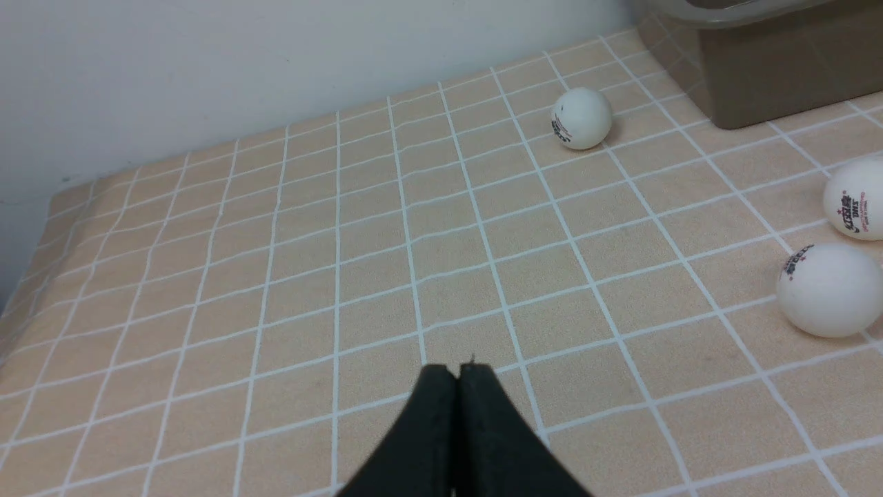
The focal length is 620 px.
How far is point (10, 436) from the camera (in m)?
0.35
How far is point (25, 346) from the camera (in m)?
0.41
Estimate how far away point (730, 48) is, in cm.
34.8
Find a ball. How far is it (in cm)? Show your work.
Position in the image: (829, 287)
Edge pixels: (829, 243), (829, 337)
Apparent size = 337 − 243 = 94 px
Real size ≈ 3.9 cm
Distance from the camera = focal length × real size / apparent size = 620 × 3.9 / 94 = 25.7 cm
